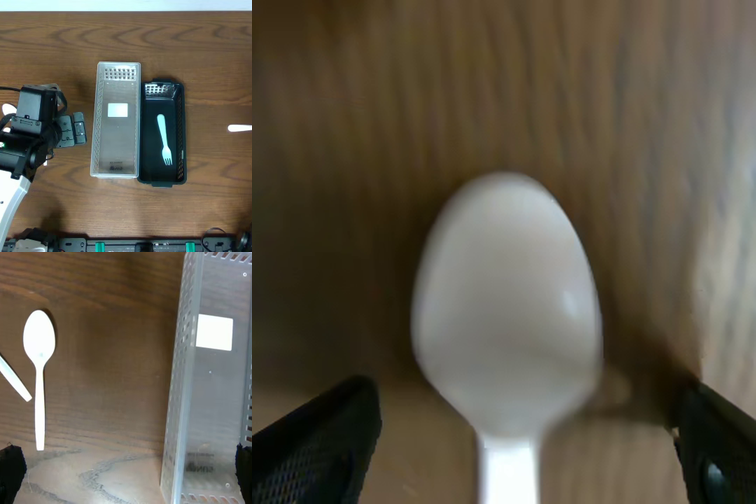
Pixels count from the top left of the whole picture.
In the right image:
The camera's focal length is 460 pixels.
My fingers need to get to the white spoon located at column 507, row 308. Left or right, up or down, forward or back, by how much each in mm? Leave out the unit. Use signs: + is left and down and forward.
3, -27, -1
